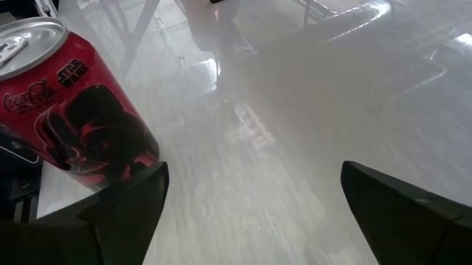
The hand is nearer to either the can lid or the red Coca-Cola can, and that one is the red Coca-Cola can.
